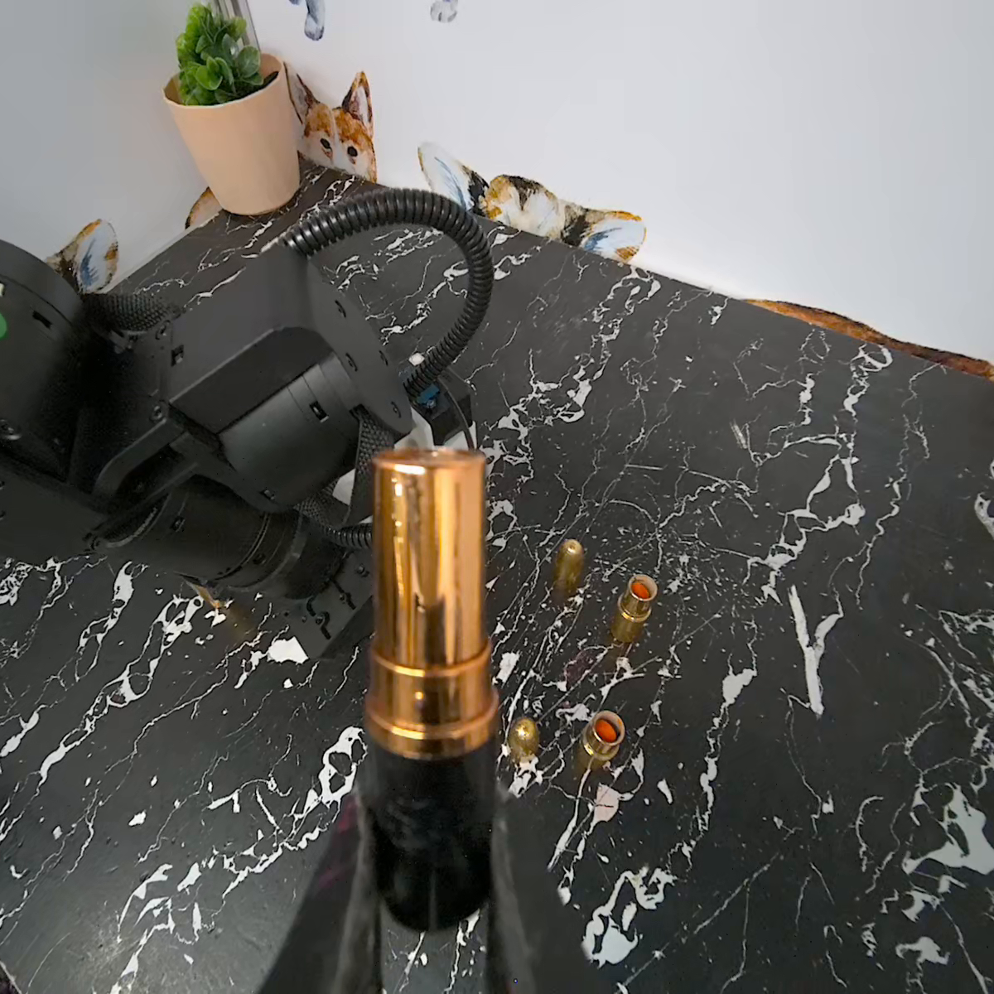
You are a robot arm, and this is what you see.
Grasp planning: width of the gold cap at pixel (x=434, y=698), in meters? about 0.014 m
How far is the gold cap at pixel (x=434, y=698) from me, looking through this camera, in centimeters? about 7.2 cm
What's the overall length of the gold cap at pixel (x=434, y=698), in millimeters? about 37 mm
